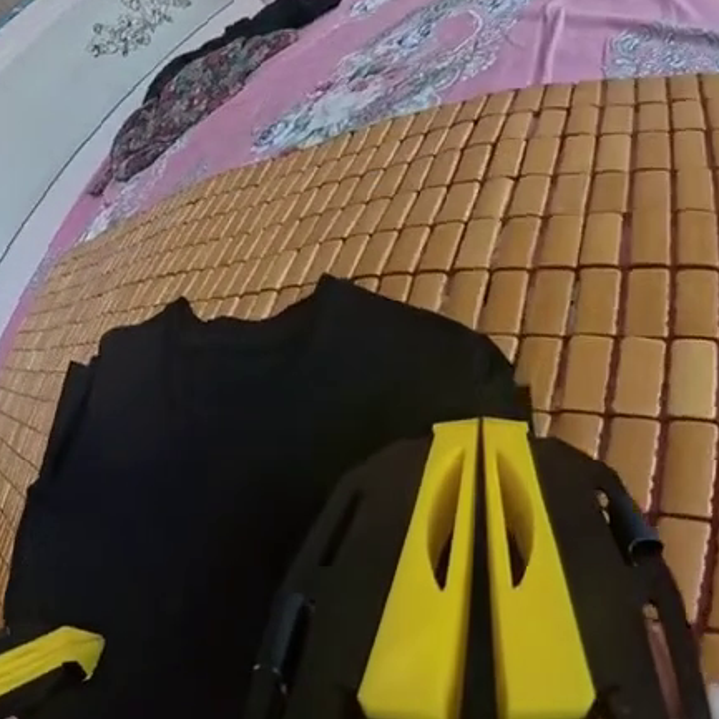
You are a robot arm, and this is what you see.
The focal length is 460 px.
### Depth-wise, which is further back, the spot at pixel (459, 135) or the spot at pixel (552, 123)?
The spot at pixel (459, 135) sits farther back.

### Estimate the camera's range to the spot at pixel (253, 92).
Maybe 35.7in.

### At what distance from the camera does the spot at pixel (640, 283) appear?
Depth: 9.0in.

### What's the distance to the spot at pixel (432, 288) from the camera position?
Approximately 12.4in.

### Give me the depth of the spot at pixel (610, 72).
I'd say 13.8in.

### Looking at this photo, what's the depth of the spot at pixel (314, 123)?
Roughly 24.3in.

